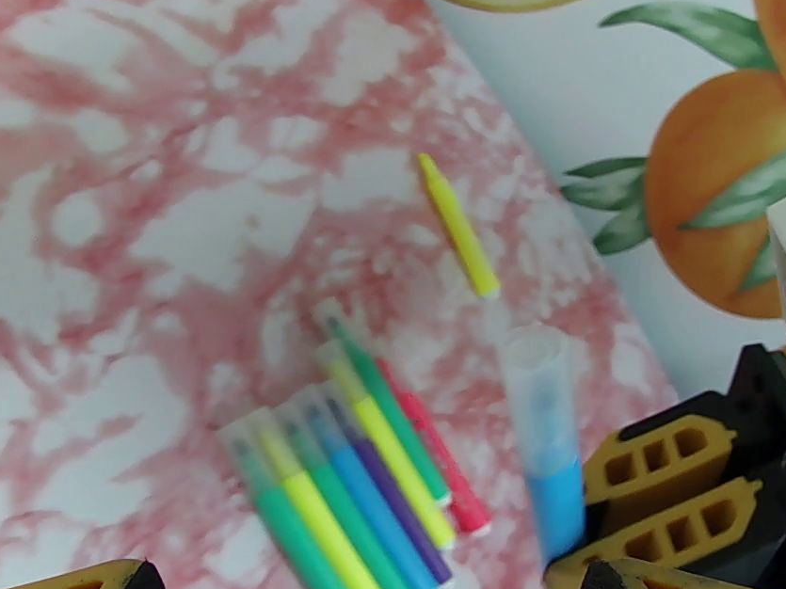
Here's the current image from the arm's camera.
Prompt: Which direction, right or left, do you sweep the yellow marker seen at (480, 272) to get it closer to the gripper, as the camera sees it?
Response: left

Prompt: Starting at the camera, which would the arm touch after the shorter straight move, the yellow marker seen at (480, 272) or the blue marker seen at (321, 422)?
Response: the blue marker

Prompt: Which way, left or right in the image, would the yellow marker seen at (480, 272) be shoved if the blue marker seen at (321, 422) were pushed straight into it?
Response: right

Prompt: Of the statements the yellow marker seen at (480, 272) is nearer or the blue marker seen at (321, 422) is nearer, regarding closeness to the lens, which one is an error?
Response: the yellow marker is nearer

